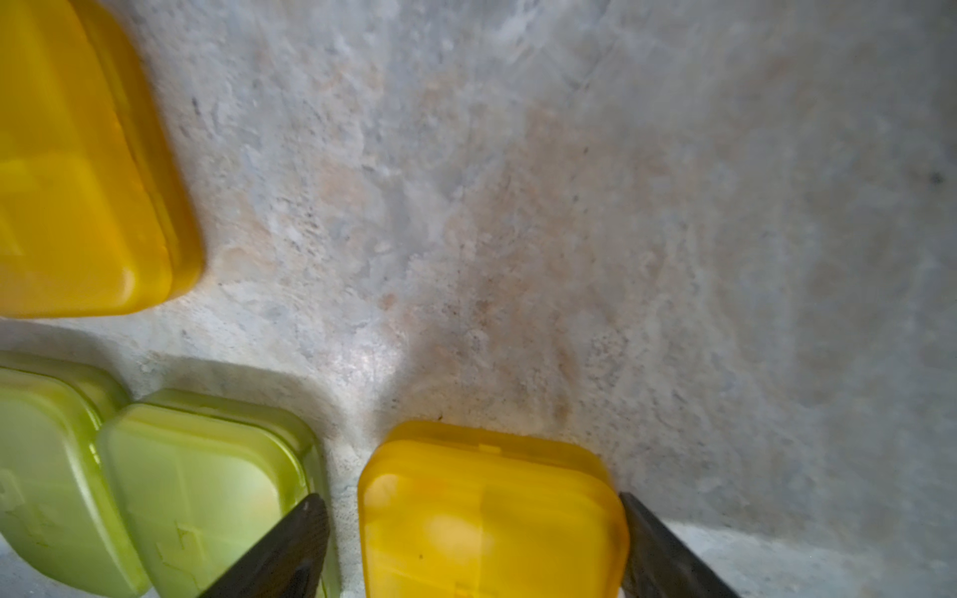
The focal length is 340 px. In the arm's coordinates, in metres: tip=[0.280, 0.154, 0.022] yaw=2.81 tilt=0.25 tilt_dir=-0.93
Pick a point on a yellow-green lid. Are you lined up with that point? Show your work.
Yellow-green lid: pixel (211, 464)
Where the gripper would land: (465, 508)
Offset right in the picture ≈ -0.076 m
Offset up in the picture ≈ 0.007 m
Picture right, in the arm's axes = (cos(yaw), sin(yaw)) = (cos(2.81), sin(2.81)) = (-0.946, 0.326)
Picture up, in the arm's axes = (-sin(yaw), cos(yaw)) = (-0.326, -0.946)
Move = offset right * picture right + offset up * picture up = -0.076 * (-0.946, 0.326) + 0.007 * (-0.326, -0.946) = (0.070, -0.031) m
Goal = tip + move = (0.280, 0.154) + (0.070, -0.031) = (0.350, 0.123) m
Distance to move = sqrt(0.070^2 + (-0.031)^2) = 0.077 m
Lined up (within 0.02 m)? 0.077 >= 0.02, so no
